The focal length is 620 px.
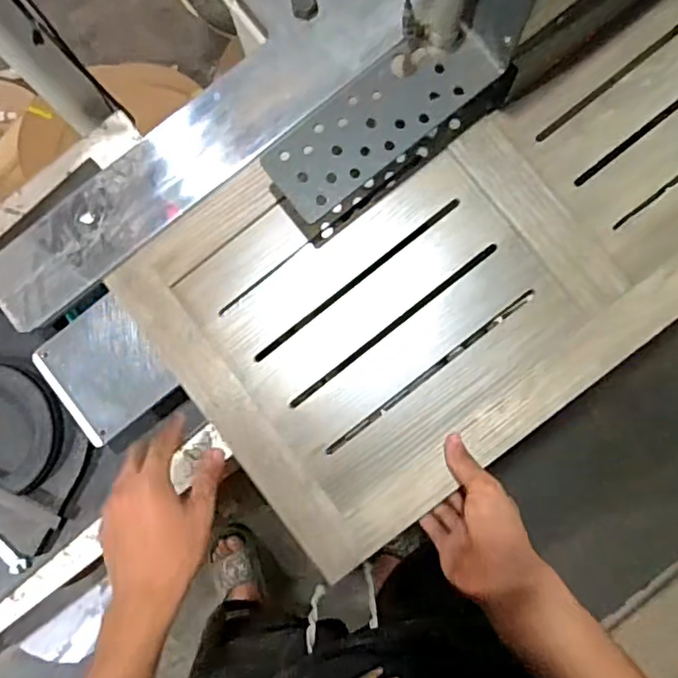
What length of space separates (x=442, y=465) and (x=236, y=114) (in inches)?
16.12

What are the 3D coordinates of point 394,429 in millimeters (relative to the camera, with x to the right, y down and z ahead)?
(54, 91, 617)

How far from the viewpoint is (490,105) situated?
0.636 metres

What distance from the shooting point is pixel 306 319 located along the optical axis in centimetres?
63.6

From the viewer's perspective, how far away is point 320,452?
23.89 inches

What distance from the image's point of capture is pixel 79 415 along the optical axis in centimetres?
64.6

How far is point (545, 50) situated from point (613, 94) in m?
0.103

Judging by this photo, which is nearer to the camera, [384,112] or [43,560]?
[384,112]

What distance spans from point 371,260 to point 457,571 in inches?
12.09

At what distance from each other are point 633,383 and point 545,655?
138.3 centimetres

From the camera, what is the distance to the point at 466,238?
0.638 m

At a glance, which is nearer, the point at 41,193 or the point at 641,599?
the point at 41,193

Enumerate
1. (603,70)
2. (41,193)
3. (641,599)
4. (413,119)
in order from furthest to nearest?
1. (641,599)
2. (41,193)
3. (603,70)
4. (413,119)

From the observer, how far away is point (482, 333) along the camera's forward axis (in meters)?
0.630

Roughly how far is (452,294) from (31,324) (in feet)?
1.414

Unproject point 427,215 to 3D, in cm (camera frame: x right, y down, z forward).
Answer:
(8.8, -12.4, 63.9)

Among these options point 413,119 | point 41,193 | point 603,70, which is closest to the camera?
point 413,119

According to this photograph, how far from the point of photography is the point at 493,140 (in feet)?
2.093

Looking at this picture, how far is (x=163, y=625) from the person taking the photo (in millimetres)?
465

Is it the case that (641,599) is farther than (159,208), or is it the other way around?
(641,599)

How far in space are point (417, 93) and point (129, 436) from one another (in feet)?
1.511

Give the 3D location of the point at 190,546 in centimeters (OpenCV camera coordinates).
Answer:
(-12.1, 16.9, 49.3)

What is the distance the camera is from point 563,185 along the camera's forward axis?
630 mm
